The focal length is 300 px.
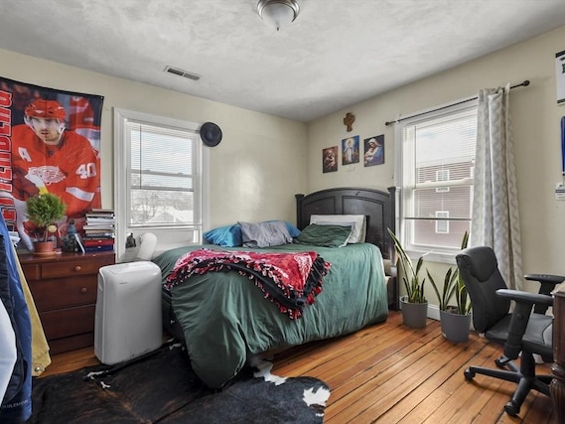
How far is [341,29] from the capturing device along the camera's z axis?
228cm

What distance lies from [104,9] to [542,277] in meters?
3.43

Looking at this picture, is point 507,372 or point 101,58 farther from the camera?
point 101,58

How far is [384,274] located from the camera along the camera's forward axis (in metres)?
3.22

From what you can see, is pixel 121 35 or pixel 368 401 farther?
pixel 121 35

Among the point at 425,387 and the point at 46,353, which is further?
the point at 425,387

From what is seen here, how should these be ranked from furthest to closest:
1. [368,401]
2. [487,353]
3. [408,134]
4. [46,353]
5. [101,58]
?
[408,134]
[101,58]
[487,353]
[368,401]
[46,353]

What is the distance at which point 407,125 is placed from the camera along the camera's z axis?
329 cm

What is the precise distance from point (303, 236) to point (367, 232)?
0.78 metres

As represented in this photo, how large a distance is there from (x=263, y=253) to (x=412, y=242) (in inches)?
70.4

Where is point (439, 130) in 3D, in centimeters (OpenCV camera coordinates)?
(166, -86, 309)

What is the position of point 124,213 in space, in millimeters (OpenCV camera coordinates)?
(-1644, 20, 3115)

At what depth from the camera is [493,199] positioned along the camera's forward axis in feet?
8.20

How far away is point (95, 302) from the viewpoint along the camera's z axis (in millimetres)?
2537

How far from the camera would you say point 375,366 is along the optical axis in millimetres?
2130

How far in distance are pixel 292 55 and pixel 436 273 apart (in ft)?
8.48

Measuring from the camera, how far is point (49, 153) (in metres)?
2.74

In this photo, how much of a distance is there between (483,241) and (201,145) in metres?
3.14

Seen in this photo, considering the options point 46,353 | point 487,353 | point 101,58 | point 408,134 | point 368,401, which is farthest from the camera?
point 408,134

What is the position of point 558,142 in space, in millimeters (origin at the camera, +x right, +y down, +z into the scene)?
(2161, -544, 2269)

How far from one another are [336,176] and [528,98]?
218 centimetres

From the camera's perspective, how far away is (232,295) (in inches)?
74.3

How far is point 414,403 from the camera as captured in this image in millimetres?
1708
